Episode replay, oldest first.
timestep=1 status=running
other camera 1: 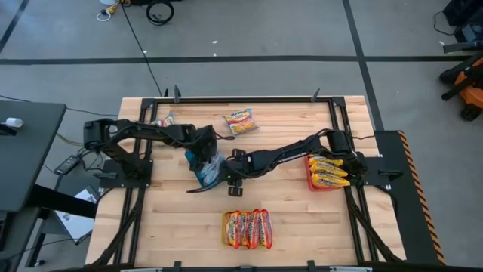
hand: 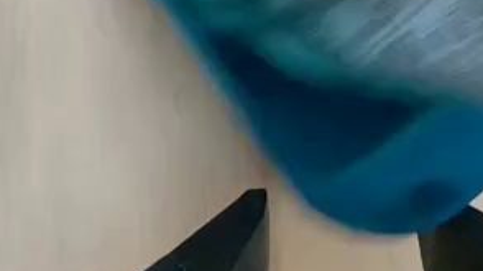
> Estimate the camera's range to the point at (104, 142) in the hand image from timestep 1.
5.8 inches
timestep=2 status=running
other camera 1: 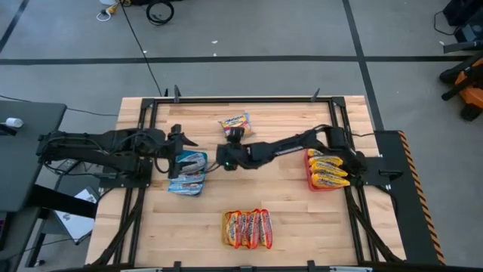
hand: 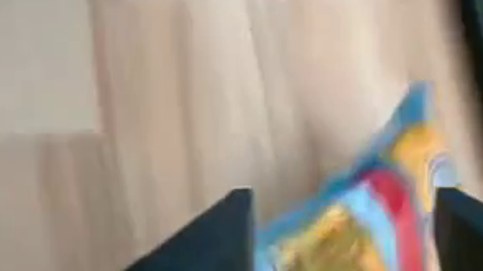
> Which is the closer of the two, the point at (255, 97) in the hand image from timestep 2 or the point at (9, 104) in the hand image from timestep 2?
The point at (9, 104) in the hand image from timestep 2
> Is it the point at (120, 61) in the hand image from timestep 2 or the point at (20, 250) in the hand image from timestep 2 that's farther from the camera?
The point at (120, 61) in the hand image from timestep 2
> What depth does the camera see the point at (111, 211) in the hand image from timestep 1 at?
5.7 inches
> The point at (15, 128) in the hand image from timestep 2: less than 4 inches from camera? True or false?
False
